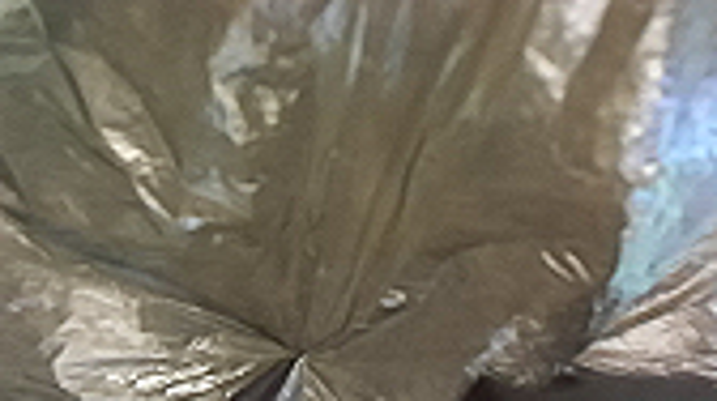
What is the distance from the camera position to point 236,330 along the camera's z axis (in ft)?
0.418

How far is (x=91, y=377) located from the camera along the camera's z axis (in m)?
0.135

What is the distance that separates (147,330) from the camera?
128mm

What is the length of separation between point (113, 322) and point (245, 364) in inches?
1.81

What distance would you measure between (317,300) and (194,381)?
0.174 feet

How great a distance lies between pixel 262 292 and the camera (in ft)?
0.406

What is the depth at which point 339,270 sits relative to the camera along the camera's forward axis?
0.120 metres

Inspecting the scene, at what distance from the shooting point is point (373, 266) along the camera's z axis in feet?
0.391

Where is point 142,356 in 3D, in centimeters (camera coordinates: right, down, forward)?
(-7.3, 5.3, 13.0)

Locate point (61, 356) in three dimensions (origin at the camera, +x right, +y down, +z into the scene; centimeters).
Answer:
(-10.4, 5.5, 13.5)

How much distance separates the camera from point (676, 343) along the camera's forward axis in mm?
128

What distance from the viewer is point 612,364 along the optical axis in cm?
13.1

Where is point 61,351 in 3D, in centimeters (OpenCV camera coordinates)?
(-10.3, 5.3, 13.5)

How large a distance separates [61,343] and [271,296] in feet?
0.255

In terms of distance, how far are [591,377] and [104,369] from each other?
0.164m

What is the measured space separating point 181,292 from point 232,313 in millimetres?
18

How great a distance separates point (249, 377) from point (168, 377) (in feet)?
0.094

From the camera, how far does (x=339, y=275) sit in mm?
120
